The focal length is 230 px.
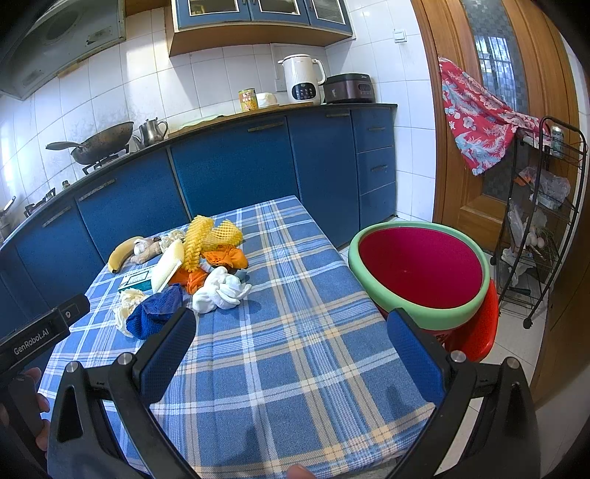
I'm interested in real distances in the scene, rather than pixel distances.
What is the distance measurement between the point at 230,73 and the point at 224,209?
0.906 meters

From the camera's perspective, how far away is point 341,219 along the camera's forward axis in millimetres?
1193

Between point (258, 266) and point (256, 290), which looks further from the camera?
point (258, 266)

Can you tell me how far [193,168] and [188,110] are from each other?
60.7cm

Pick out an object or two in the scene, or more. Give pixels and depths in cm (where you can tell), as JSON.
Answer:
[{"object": "wire rack", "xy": [542, 228]}, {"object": "white rag", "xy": [221, 291], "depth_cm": 25.1}]

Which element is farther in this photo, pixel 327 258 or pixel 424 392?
pixel 327 258

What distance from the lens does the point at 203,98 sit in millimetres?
1010

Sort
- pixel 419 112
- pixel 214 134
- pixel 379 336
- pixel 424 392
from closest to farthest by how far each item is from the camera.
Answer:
pixel 424 392 → pixel 379 336 → pixel 214 134 → pixel 419 112

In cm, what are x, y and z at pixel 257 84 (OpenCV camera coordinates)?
(-22.2, -98.5, 113.7)

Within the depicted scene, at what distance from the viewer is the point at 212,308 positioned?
0.885 feet

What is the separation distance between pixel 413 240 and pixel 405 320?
390mm

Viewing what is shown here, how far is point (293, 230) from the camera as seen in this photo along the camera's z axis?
42.1 cm

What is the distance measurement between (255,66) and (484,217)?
5.341 feet

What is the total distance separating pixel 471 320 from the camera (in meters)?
0.278

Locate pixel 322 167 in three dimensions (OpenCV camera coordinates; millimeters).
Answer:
(134, -353, 1002)

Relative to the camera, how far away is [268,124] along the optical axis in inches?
30.75

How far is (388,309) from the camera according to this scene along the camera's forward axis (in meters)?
0.260

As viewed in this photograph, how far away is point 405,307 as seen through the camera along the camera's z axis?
0.244m
